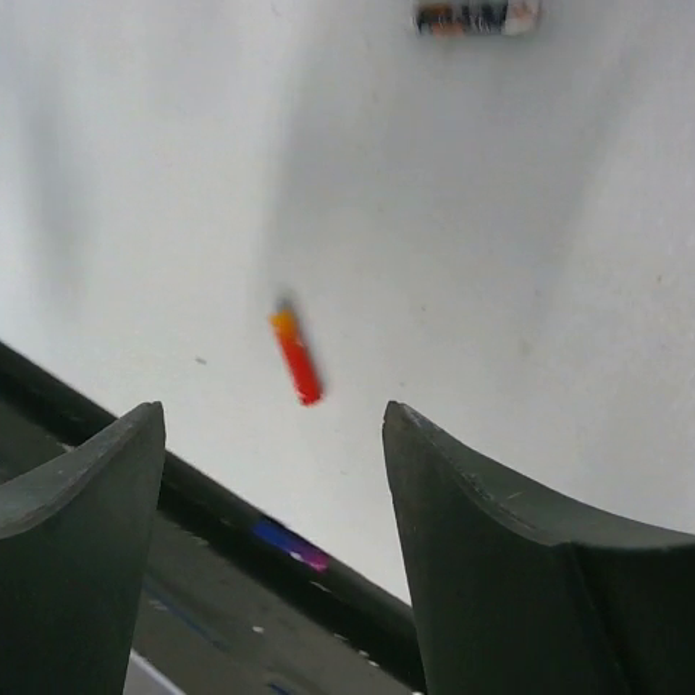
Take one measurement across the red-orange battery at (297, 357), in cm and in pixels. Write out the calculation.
Actual span ≈ 4.4 cm
Edges: (279, 309), (315, 402)
Apparent span = √((315 - 279)² + (402 - 309)²) = 100 px
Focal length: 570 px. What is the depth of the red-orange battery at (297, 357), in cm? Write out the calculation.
Depth = focal length · actual span / apparent span = 570 · 4.4 / 100 = 25.1 cm
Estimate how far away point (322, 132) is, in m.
0.224
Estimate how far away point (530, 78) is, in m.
0.184
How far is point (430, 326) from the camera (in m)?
0.223
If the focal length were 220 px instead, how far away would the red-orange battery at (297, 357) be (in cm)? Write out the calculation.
Depth = focal length · actual span / apparent span = 220 · 4.4 / 100 = 9.7 cm
